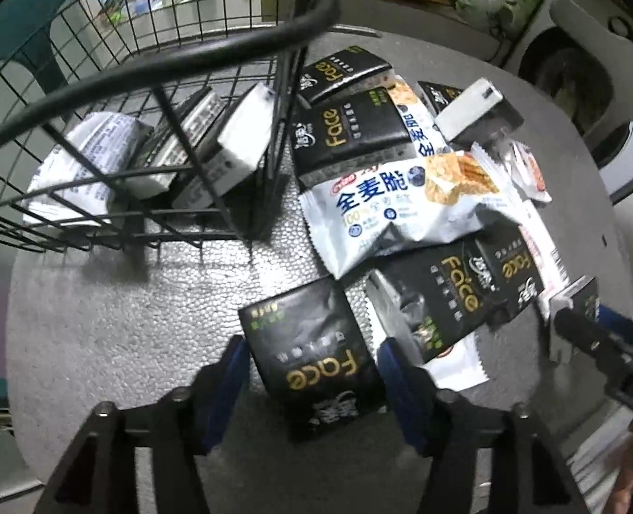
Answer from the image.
Q: Depth of the surface at x=280, y=209 minus depth of the surface at x=334, y=279? Report lengths in meters.
A: 0.022
Q: Depth of the surface at x=315, y=79 minus depth of the surface at x=275, y=333? Report lengths in meters.
A: 0.037
Q: How far do you reckon the surface at x=275, y=333 is from the surface at x=315, y=79? Report lengths in meters.
A: 0.153
Q: How far into the scene is the surface at x=314, y=223, counting from the camera? Report lengths in meters.
A: 0.134
Q: How far away from the viewer does the surface at x=334, y=124 sit? Report lengths in meters.
A: 0.139
Q: Compute the depth of the surface at x=523, y=302 in camera coordinates. Report lengths in meters.
A: 0.121
